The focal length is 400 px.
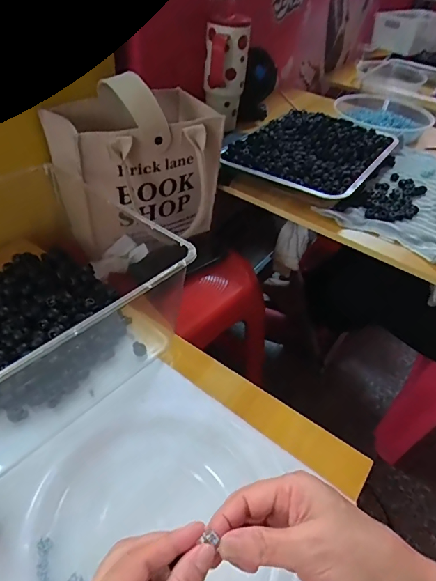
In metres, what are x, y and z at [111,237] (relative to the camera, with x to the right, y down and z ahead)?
(-0.176, -0.087, 0.657)

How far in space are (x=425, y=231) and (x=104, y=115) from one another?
57.9cm

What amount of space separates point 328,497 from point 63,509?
0.248m

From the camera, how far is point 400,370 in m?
1.132

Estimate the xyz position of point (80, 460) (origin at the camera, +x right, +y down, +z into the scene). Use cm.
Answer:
(-13.9, 17.2, 40.3)

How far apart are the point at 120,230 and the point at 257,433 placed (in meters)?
0.390

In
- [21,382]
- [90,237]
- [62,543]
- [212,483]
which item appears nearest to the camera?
[62,543]

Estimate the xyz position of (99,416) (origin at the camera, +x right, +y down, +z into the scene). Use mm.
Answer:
(-131, 138, 439)

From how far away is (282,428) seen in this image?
474 mm

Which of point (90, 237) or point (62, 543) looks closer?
point (62, 543)

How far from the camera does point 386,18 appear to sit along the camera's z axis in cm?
129.4

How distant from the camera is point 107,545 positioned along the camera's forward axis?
35.6 centimetres

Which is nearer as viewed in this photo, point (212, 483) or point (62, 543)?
point (62, 543)

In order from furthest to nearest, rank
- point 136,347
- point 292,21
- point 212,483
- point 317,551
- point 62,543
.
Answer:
point 292,21 → point 136,347 → point 212,483 → point 62,543 → point 317,551

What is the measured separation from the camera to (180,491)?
1.303 ft

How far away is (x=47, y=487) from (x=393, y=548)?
0.306 meters

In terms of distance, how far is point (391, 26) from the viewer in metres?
1.303

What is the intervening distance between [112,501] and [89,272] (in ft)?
1.074

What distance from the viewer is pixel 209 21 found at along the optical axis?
2.625ft

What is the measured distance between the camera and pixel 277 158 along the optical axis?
0.729m

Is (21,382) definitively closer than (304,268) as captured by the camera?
Yes

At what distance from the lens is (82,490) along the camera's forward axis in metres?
0.385

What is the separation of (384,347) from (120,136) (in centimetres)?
93.3
